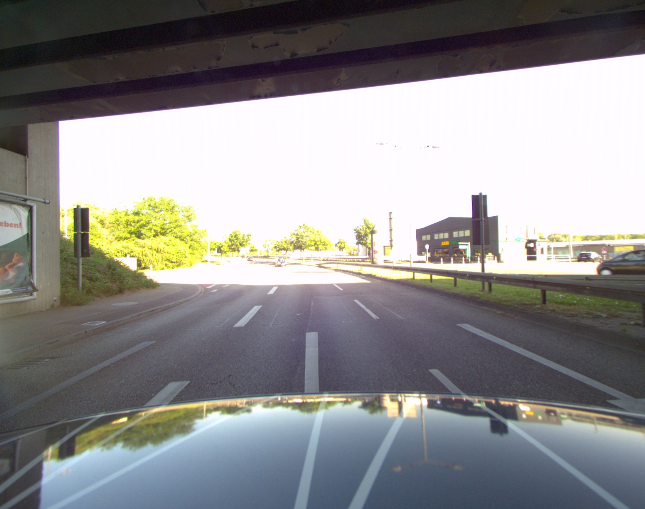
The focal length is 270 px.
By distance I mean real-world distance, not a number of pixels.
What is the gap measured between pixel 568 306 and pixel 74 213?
15.7 m

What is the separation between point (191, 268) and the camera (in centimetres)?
4557

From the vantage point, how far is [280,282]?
19.4 metres

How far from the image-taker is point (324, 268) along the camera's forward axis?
36928 millimetres

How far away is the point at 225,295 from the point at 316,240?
38393 mm

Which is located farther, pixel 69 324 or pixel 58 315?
pixel 58 315

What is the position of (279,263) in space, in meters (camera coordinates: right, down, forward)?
(-7.55, 1.67, 48.54)

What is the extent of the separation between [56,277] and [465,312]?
40.8 feet

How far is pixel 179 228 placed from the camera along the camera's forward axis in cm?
5170

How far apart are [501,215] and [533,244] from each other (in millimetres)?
8218

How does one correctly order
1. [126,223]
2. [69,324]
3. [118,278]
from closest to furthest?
1. [69,324]
2. [118,278]
3. [126,223]

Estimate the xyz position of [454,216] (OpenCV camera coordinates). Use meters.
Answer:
(24.03, -6.91, 48.08)

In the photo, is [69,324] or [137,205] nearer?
[69,324]

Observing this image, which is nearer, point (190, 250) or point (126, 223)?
point (190, 250)

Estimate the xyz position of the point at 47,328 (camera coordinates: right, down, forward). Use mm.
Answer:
(-6660, 1794, 6582)

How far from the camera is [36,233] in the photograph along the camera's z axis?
7.94 meters

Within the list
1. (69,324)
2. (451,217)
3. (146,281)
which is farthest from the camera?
(451,217)

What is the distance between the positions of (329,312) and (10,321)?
335 inches

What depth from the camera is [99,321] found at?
289 inches

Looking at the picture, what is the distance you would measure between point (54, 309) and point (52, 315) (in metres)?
0.54

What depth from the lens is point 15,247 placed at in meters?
7.30

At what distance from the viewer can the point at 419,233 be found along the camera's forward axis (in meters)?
56.4

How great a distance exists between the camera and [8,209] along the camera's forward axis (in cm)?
722
